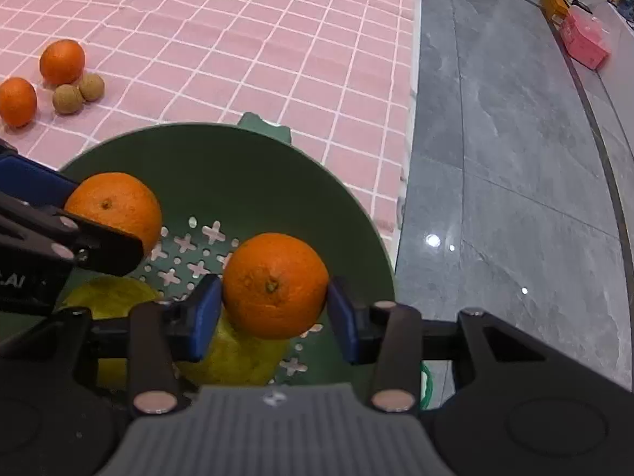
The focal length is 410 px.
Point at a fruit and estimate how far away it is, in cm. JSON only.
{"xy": [276, 280], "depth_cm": 13.9}
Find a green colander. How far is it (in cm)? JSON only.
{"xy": [225, 184], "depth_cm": 24.7}
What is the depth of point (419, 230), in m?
0.812
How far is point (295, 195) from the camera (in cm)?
23.5
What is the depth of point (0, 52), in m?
0.364
